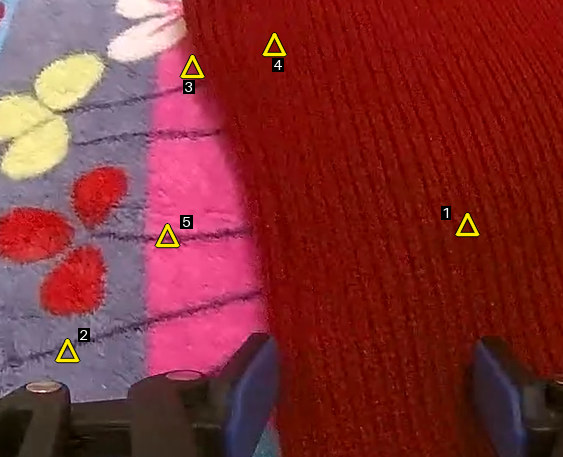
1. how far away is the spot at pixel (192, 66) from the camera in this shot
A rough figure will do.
~0.28 m.
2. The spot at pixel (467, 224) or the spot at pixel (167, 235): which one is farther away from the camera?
The spot at pixel (167, 235).
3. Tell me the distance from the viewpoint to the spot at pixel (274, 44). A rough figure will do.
~0.23 m.
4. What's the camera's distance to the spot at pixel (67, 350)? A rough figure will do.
~0.21 m.
